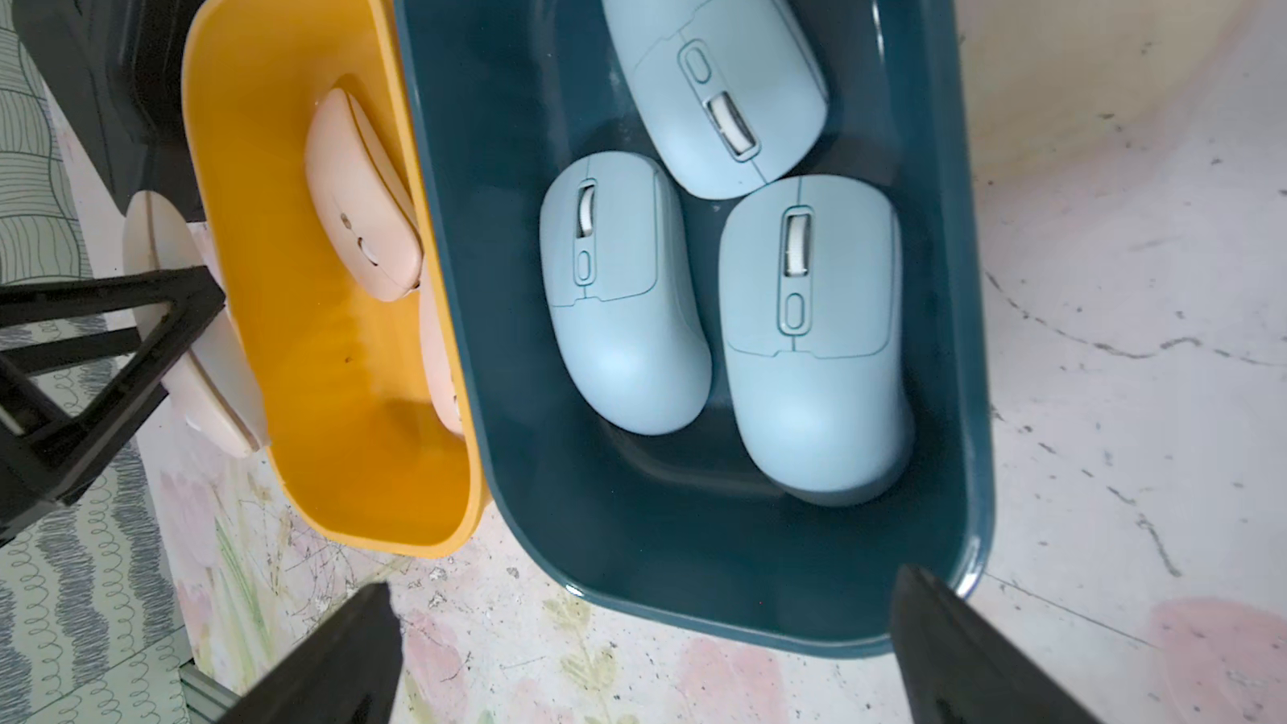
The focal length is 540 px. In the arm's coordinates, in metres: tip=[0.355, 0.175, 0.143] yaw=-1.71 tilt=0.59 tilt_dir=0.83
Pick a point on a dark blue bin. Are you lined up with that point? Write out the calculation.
Dark blue bin: at (658, 523)
Spot straight below the gripper: (785, 431)
Error right in the picture ≈ -0.052 m
Error up in the picture ≈ -0.049 m
Picture right, in the arm's axes = (cos(yaw), sin(yaw)) = (cos(-1.71), sin(-1.71)) = (-0.139, -0.990)
Picture up, in the arm's axes = (-sin(yaw), cos(yaw)) = (0.990, -0.139)
Move = error right · picture right + error up · picture up = -0.052 · (-0.139, -0.990) + (-0.049) · (0.990, -0.139) = (-0.041, 0.058) m
Goal = tip + move = (0.355, 0.175) + (-0.041, 0.058) = (0.314, 0.233) m
Length of the move = √((-0.041)² + 0.058²) = 0.071 m
Lined up (within 0.02 m)? 0.071 ≥ 0.02, so no
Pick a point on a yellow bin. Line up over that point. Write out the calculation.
Yellow bin: at (292, 34)
Spot straight below the gripper: (785, 431)
Error right in the picture ≈ -0.241 m
Error up in the picture ≈ 0.146 m
Picture right, in the arm's axes = (cos(yaw), sin(yaw)) = (cos(-1.71), sin(-1.71)) = (-0.139, -0.990)
Picture up, in the arm's axes = (-sin(yaw), cos(yaw)) = (0.990, -0.139)
Move = error right · picture right + error up · picture up = -0.241 · (-0.139, -0.990) + 0.146 · (0.990, -0.139) = (0.178, 0.218) m
Goal = tip + move = (0.355, 0.175) + (0.178, 0.218) = (0.533, 0.393) m
Length of the move = √(0.178² + 0.218²) = 0.281 m
Lined up before the move (within 0.02 m)? 0.281 ≥ 0.02, so no
